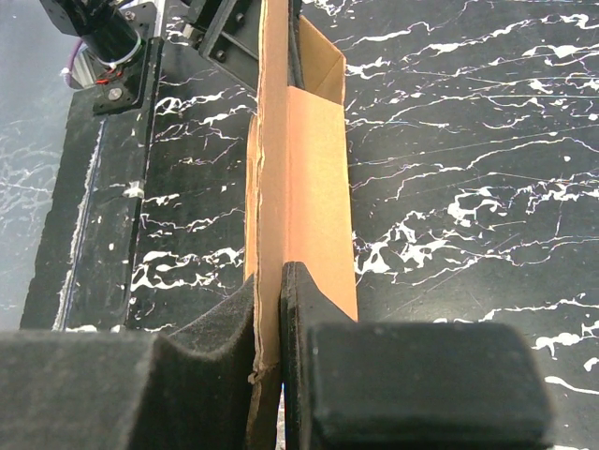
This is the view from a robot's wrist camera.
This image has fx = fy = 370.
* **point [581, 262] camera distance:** 10.9 inches
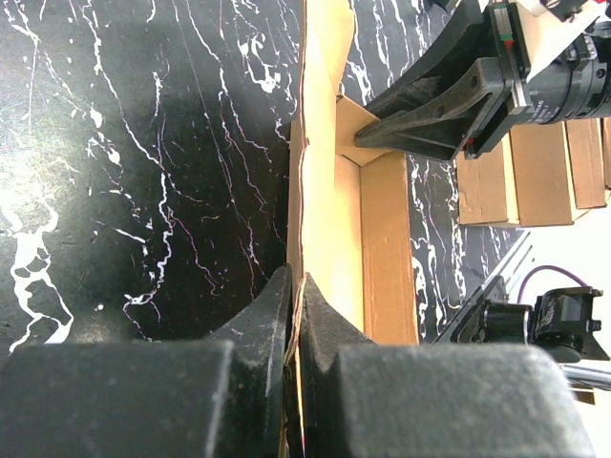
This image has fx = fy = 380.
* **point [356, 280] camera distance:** 12.7 inches
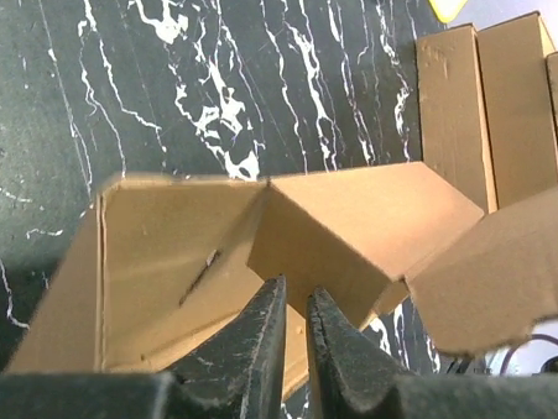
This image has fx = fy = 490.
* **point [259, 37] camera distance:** 11.8 inches
